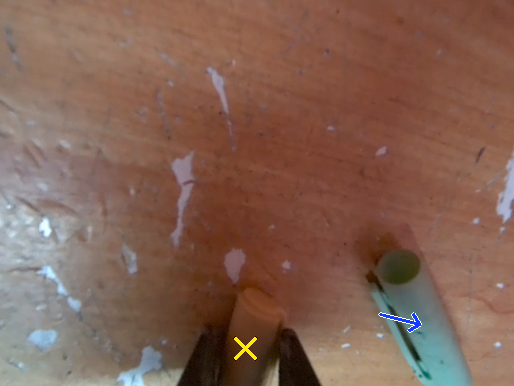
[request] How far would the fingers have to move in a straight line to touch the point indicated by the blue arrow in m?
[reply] 0.052 m
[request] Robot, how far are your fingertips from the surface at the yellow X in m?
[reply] 0.004 m
